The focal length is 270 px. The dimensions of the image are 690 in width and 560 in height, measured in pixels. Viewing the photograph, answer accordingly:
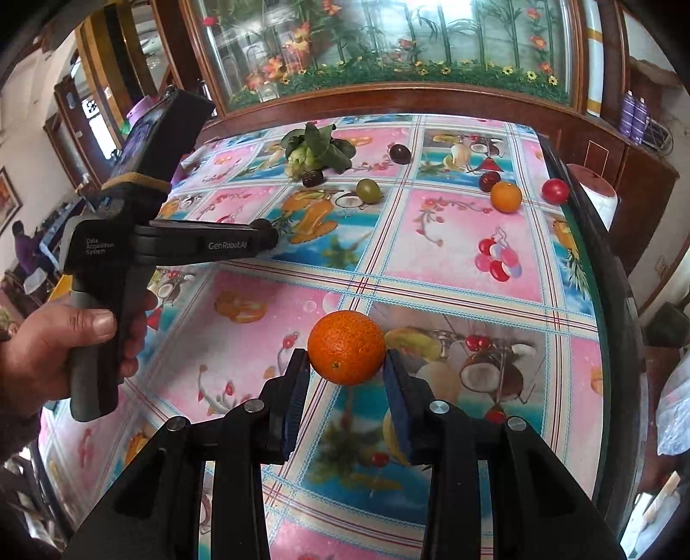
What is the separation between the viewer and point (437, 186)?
26.0cm

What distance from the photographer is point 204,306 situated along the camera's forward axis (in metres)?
0.208

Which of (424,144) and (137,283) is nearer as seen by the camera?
(137,283)

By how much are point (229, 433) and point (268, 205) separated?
10.86 inches

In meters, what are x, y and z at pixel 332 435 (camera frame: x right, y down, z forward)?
(-0.006, 0.081, 0.129)

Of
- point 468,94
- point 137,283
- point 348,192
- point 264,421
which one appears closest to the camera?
point 264,421

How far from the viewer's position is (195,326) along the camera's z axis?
0.643ft

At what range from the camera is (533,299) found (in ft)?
0.505

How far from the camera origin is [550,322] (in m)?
0.139

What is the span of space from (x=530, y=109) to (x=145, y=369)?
51.62 inches

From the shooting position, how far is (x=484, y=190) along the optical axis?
0.794 ft

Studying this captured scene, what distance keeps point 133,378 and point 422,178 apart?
1.183 ft

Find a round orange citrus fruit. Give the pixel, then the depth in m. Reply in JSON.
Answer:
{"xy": [346, 347], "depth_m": 0.107}

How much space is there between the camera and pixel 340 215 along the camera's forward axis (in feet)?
0.828

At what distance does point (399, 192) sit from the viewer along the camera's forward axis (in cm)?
26.2

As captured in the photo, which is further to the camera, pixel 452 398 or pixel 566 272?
pixel 566 272

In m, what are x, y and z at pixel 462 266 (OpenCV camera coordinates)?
(0.089, -0.016, 0.185)

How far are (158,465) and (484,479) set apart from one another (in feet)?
0.456
